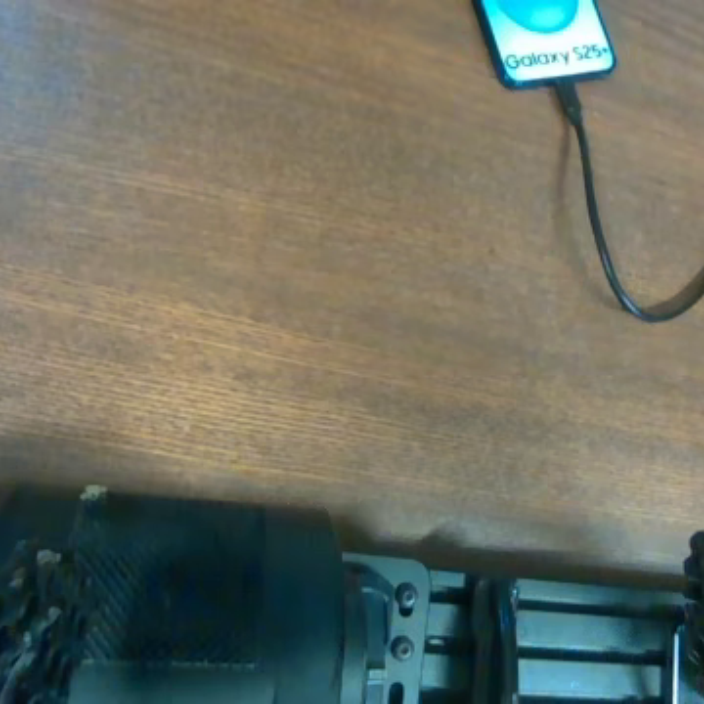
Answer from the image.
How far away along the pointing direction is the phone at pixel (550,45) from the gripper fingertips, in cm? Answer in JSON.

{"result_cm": 32.4}

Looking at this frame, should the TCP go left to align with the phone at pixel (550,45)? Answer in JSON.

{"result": false}

